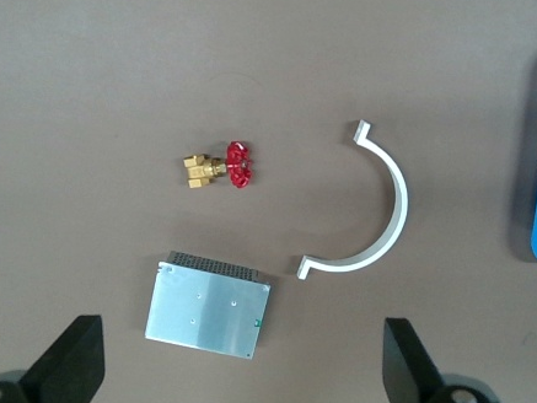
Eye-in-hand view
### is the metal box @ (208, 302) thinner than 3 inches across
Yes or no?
no

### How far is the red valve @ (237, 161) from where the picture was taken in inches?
about 20.4 inches

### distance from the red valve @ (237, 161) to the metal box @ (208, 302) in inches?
about 6.7 inches

